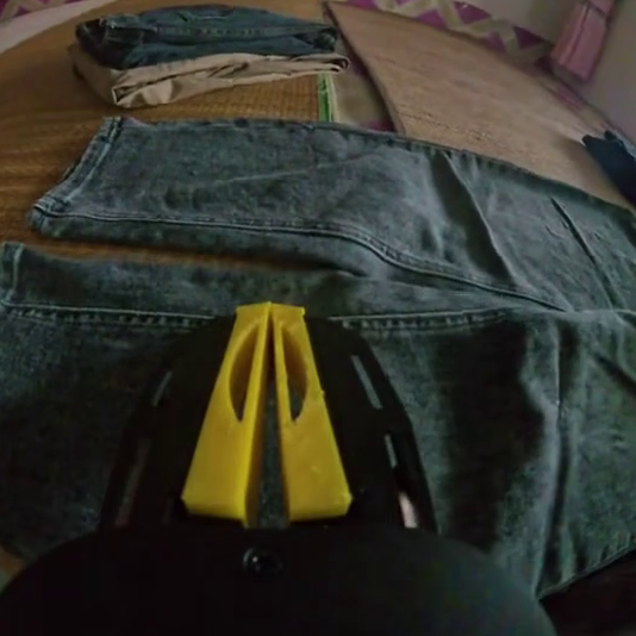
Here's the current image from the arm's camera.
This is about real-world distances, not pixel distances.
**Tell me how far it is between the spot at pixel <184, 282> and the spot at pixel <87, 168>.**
188mm.

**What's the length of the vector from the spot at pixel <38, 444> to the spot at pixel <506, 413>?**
301mm.

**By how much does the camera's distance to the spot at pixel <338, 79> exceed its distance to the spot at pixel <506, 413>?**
314mm.

